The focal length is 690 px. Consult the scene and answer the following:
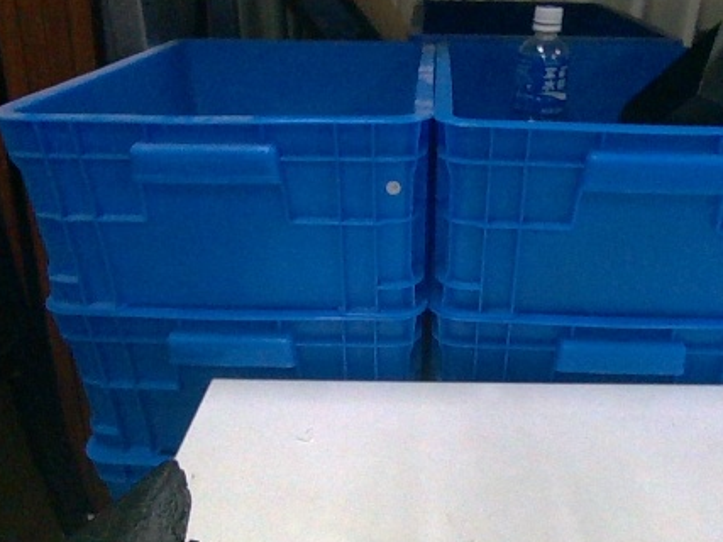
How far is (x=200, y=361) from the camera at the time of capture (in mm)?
569

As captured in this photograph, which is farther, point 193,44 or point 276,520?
point 193,44

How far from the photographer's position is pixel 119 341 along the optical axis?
580 millimetres

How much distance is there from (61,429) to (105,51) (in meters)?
0.540

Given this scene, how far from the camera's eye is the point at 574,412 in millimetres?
511

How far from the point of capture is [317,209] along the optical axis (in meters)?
0.515

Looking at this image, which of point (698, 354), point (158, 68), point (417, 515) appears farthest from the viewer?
point (158, 68)

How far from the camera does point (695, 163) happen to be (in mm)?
462

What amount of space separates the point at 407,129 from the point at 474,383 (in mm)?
211

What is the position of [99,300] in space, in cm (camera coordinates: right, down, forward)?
(-21.0, 2.5, 56.9)

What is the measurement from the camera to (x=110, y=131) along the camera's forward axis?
1.649 ft

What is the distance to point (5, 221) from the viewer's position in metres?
0.939

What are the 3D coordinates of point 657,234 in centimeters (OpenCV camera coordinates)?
(22.3, -2.8, 50.4)

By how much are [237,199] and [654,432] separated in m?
0.353

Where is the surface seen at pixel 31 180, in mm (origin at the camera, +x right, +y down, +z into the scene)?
(-241, -65, 531)

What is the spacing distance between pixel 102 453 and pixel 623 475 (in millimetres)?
467

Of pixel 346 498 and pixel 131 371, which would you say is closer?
pixel 346 498

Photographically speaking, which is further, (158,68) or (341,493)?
(158,68)

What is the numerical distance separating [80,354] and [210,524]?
0.790 feet

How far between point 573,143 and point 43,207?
39.4 centimetres

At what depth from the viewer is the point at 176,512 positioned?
0.092m

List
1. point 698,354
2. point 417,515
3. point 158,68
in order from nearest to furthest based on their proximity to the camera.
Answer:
point 417,515, point 698,354, point 158,68

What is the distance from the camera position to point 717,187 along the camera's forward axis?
0.469 metres
